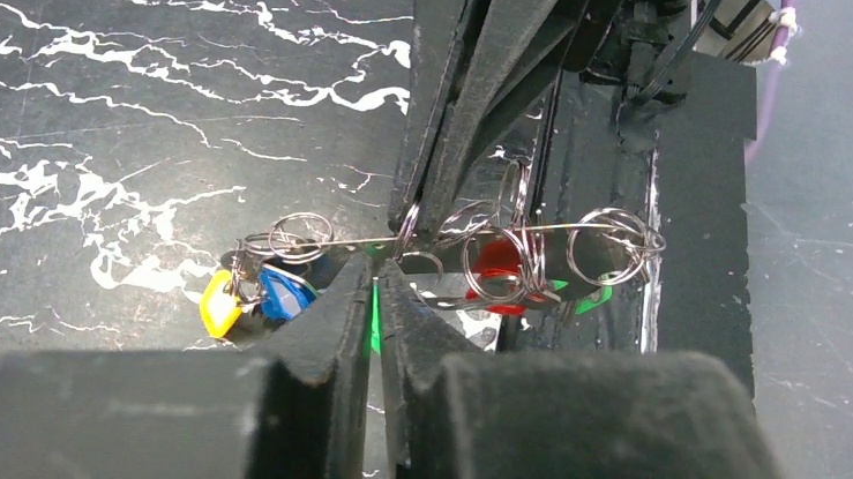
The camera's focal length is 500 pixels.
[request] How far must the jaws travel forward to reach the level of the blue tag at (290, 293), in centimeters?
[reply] I'd say 1.0 centimeters.
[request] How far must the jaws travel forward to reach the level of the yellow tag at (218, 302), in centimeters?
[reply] I'd say 3.8 centimeters.
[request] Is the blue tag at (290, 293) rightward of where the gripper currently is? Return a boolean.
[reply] false
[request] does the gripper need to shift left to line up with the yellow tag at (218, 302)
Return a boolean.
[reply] true
